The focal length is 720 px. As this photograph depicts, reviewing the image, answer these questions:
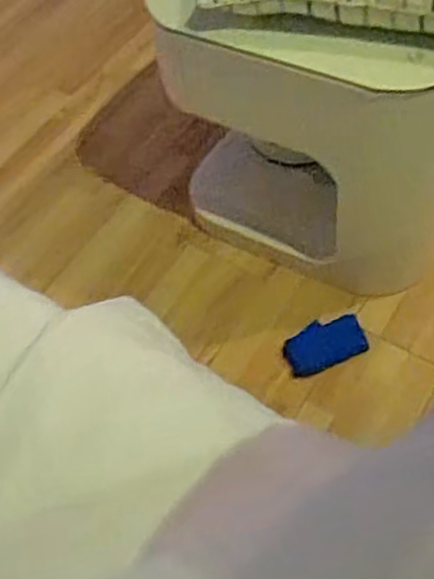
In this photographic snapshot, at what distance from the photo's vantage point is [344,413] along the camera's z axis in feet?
4.364

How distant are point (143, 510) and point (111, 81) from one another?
1.259 metres

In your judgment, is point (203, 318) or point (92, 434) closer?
point (92, 434)

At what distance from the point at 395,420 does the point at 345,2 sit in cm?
73.4

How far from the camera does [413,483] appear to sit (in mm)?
574

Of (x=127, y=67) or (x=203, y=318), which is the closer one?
(x=203, y=318)

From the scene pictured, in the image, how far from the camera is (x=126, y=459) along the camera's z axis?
2.564 feet

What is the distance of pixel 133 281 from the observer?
1.498 metres

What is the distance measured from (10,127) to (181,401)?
1297mm

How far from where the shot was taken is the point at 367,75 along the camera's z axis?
1012 millimetres

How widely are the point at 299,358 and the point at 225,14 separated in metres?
0.641

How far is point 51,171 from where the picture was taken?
5.521 feet

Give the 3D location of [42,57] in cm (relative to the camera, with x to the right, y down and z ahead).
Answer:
(-46.1, -61.7, 192.1)

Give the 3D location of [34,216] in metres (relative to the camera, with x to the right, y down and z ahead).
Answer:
(-0.388, -0.157, 1.570)

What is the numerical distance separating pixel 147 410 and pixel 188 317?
63.4 centimetres

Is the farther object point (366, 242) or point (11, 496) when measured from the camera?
point (366, 242)

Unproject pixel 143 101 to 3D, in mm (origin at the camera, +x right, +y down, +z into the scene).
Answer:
(-179, -468, 1784)

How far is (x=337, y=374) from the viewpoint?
1358mm

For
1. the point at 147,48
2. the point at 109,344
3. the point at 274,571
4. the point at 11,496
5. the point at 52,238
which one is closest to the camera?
the point at 274,571

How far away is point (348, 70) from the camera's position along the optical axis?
1017mm

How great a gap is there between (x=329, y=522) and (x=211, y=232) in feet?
3.384

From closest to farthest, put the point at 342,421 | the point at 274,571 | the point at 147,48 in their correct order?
the point at 274,571 → the point at 342,421 → the point at 147,48

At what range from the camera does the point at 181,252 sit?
5.038 feet
